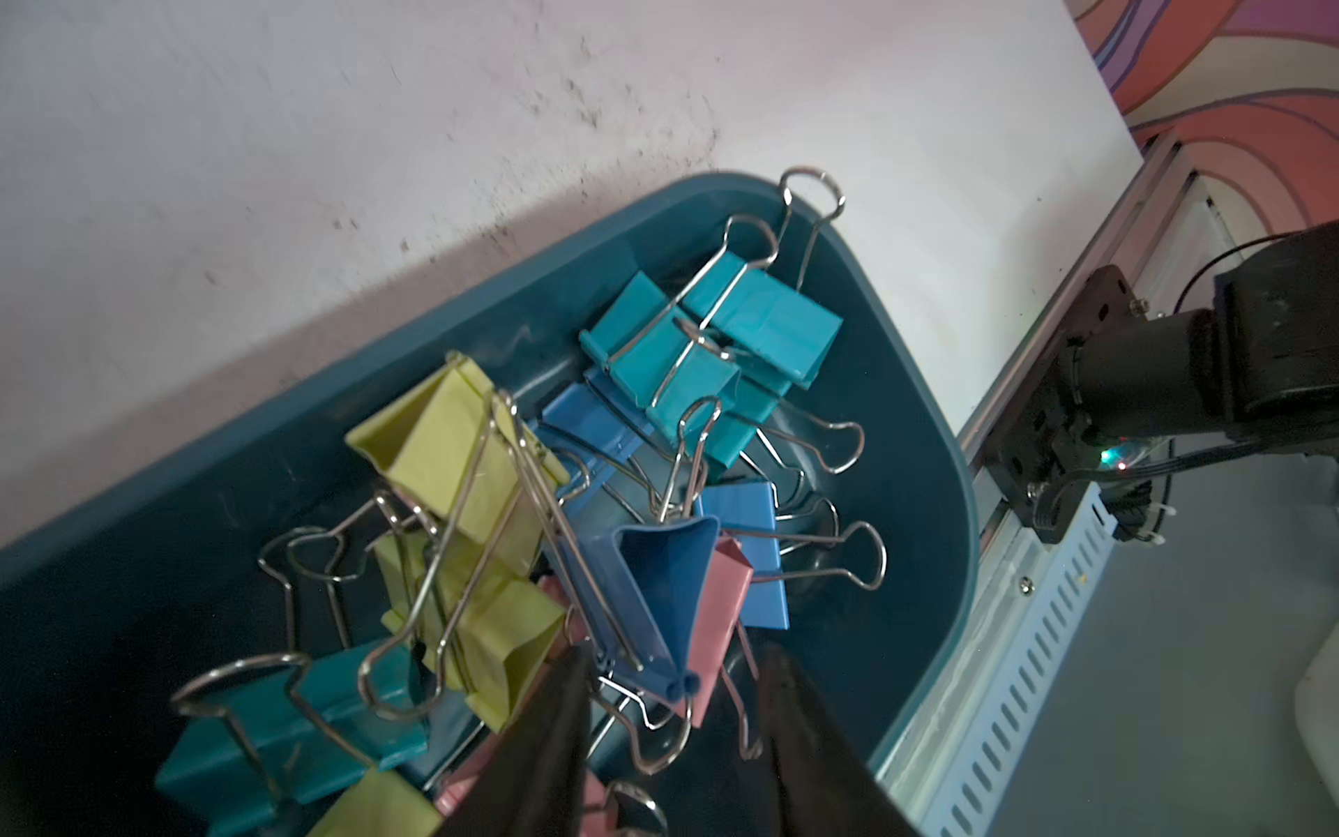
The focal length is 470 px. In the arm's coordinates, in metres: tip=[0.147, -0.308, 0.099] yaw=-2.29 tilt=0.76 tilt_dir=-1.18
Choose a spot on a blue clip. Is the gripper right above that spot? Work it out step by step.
Blue clip: pixel (736, 503)
Going straight down, the gripper lands at: (583, 603)
Offset right in the picture ≈ 0.053 m
Offset up in the picture ≈ 0.033 m
Picture right, in the arm's axes = (cos(yaw), sin(yaw)) = (cos(-2.29), sin(-2.29)) = (-0.659, -0.752)
Picture up, in the arm's axes = (-sin(yaw), cos(yaw)) = (0.752, -0.659)
Move = offset right × picture right + offset up × picture up = 0.053 × (-0.659, -0.752) + 0.033 × (0.752, -0.659) = (-0.010, -0.062) m
Target = tip + move = (0.147, -0.308) + (-0.010, -0.062) = (0.137, -0.370) m
Length of the move = √((-0.010)² + (-0.062)²) = 0.063 m
Lined up (within 0.02 m)? 0.063 ≥ 0.02, so no
